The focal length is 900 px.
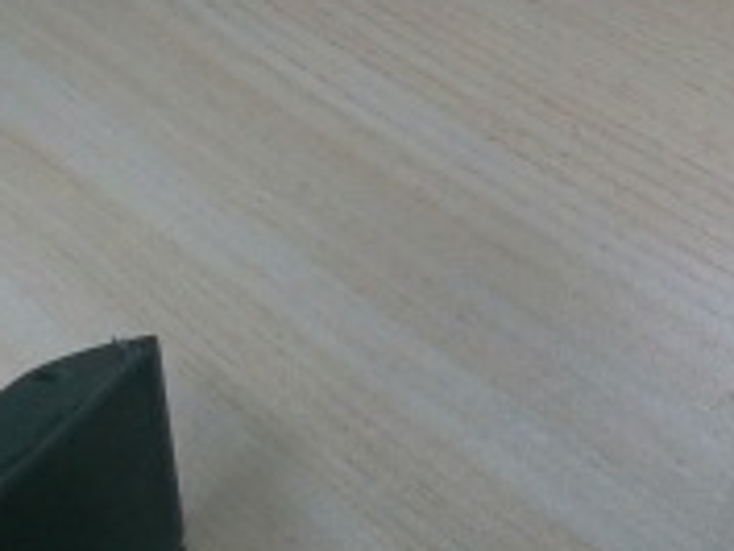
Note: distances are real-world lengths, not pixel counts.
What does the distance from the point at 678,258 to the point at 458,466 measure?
3.8 cm

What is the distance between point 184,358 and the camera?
0.113 m

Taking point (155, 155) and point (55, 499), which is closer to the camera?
point (55, 499)

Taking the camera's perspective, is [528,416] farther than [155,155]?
No

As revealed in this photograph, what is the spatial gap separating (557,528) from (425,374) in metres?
0.024

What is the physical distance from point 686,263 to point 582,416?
0.024 m

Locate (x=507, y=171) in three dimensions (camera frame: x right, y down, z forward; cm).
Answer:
(1.9, -1.4, 11.9)

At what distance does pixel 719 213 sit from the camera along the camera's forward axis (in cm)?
11.1

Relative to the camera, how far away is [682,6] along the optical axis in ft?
0.422

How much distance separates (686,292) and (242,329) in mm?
55

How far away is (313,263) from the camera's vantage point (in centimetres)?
11.7

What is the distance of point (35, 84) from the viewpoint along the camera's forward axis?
0.454ft

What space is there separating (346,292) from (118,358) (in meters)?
0.038

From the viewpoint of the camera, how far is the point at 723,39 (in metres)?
0.124

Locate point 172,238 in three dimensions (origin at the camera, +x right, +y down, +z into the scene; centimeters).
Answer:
(-2.4, -0.5, 12.2)

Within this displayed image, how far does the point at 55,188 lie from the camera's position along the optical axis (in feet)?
0.422

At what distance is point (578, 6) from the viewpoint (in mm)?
131

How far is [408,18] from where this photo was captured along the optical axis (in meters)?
0.135

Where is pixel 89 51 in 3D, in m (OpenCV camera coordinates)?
(-0.039, -0.032, 0.140)

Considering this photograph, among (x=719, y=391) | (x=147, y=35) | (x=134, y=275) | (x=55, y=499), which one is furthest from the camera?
(x=147, y=35)

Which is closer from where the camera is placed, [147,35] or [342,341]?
[342,341]

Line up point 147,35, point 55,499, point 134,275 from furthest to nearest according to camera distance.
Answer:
point 147,35 > point 134,275 > point 55,499

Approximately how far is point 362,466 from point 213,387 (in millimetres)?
21
